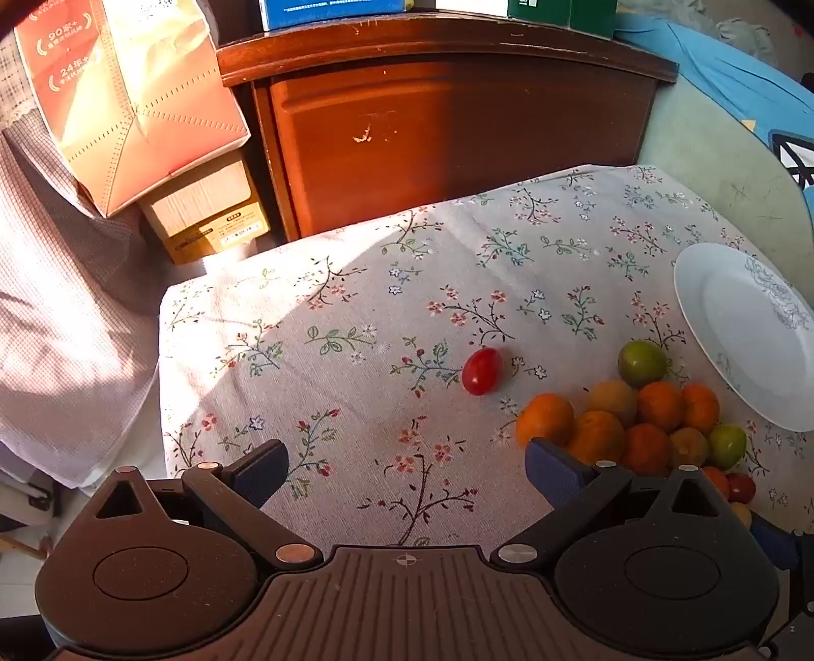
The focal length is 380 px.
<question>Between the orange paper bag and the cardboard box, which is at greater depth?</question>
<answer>the cardboard box</answer>
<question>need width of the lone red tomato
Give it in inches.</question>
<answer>0.8 inches</answer>
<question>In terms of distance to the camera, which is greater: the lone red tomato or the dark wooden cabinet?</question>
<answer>the dark wooden cabinet</answer>
